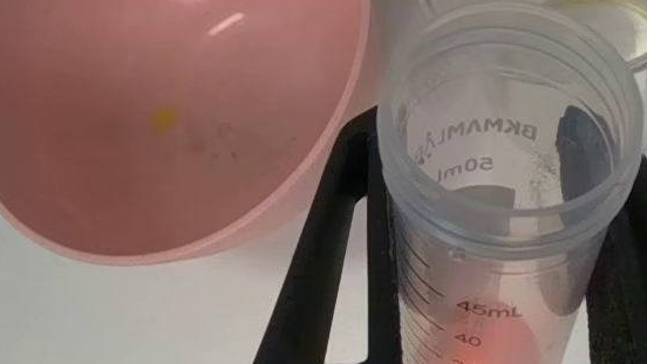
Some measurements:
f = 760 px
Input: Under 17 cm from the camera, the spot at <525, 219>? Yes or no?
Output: Yes.
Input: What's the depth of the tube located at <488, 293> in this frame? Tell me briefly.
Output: The estimated depth of the tube located at <488, 293> from the camera is 9.9 cm.
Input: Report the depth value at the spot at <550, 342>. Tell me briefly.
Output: The z-distance from the camera to the spot at <550, 342> is 11.3 cm.
